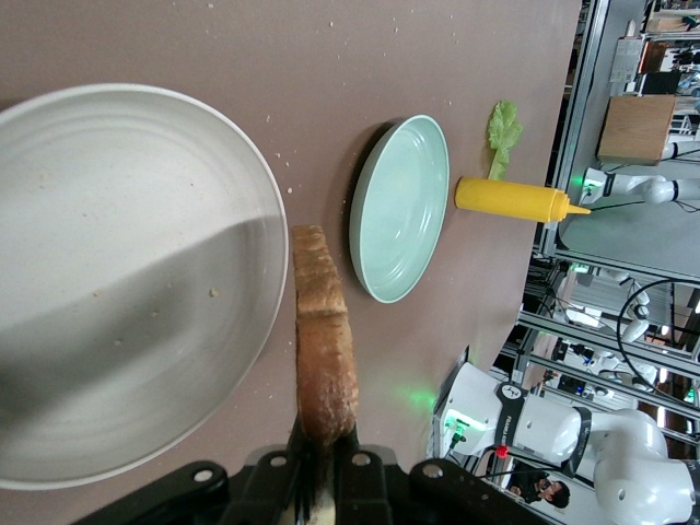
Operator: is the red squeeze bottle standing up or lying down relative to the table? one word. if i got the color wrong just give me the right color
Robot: Yellow
Operator: So how far away from us is pixel (100, 76) in this picture? Tell me briefly.
Robot: Its depth is about 19 cm.
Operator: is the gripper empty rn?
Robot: No, it's holding a piece of bread.
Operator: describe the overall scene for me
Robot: A black gripper holds a piece of bread on edge over a brownish table scattered with crumbs. Two plates, a squeeze bottle and a leafy green piece are on the table. White robot arms and lab equipment are in the background, and the view is rotated sideways.
Operator: what is distance of the point at pixel (325, 348) to the camera
Tell me briefly.
Robot: I'd say 13 cm.
